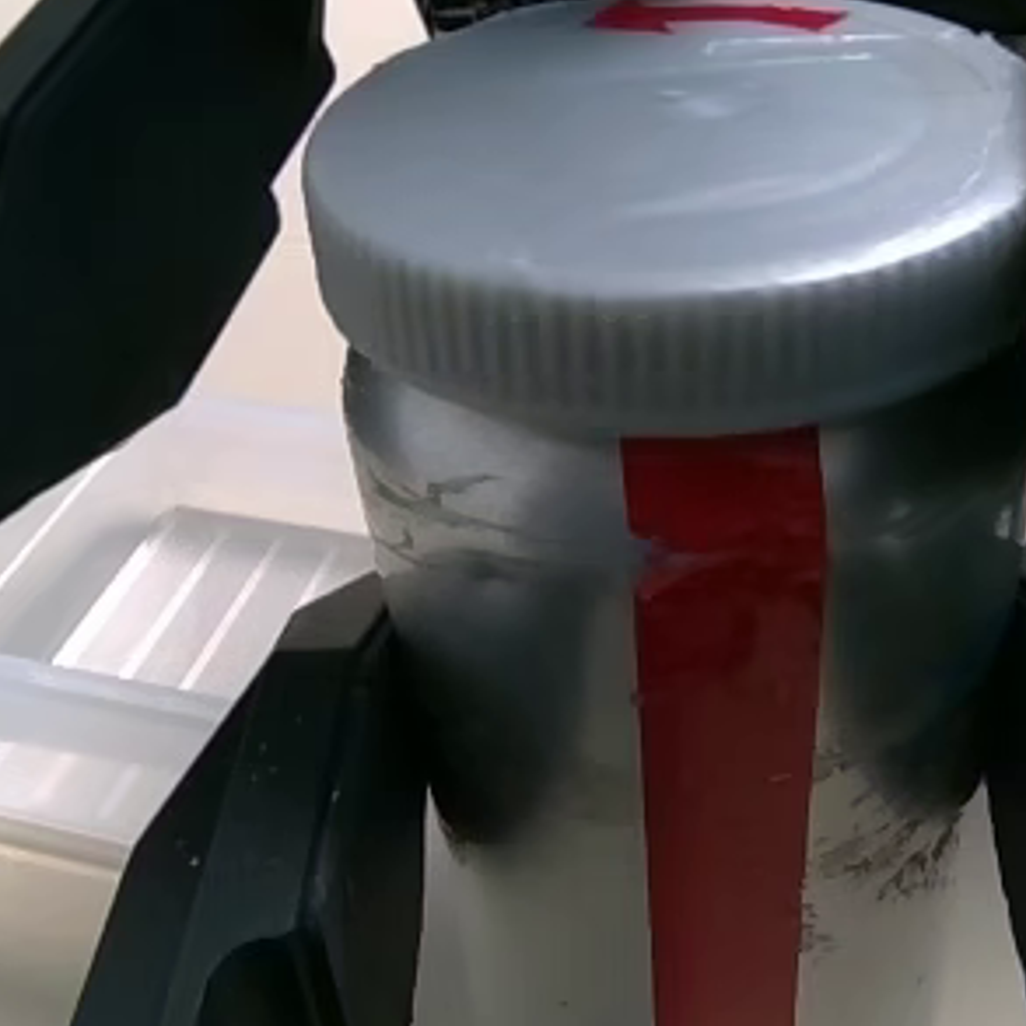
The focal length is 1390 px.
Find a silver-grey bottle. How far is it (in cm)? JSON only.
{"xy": [688, 572], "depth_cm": 8.6}
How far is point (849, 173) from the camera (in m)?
0.087
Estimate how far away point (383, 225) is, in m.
0.085
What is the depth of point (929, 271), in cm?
8.0
